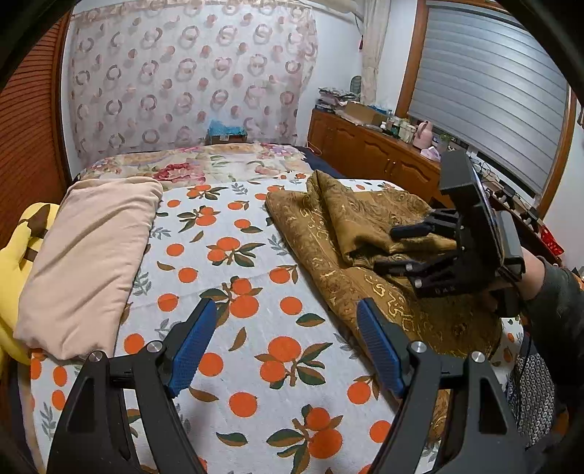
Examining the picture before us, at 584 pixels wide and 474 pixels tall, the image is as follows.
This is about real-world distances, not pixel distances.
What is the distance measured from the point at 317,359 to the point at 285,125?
2156 mm

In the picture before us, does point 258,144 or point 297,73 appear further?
point 297,73

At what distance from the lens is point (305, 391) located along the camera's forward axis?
0.147m

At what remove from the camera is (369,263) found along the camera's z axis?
236 mm

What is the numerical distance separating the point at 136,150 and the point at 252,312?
6.528 feet

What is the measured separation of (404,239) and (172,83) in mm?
1943

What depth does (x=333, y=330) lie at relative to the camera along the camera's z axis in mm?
191

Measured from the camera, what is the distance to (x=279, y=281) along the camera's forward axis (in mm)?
222

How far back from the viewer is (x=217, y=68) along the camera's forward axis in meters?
1.353

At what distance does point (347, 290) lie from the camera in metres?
0.199

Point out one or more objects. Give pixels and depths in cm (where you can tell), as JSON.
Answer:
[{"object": "floral quilt", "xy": [204, 164], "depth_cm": 101.1}, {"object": "orange-print sheet", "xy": [226, 255], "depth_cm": 23.5}, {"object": "wooden cabinet", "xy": [383, 164], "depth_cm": 142.7}, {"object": "beige pillow", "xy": [88, 248]}, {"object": "dark sleeve", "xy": [555, 292]}, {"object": "yellow plush toy", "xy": [15, 248]}]

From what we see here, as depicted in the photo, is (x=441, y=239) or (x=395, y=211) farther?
(x=395, y=211)

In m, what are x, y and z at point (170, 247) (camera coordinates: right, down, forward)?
(-0.128, 0.002, 0.228)

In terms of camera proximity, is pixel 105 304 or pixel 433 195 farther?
pixel 433 195

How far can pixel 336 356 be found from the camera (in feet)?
0.566

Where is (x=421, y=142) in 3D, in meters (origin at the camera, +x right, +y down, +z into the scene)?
(0.973, -0.755, 1.296)

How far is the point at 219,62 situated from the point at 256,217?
1.857 m

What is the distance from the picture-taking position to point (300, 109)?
1.896m
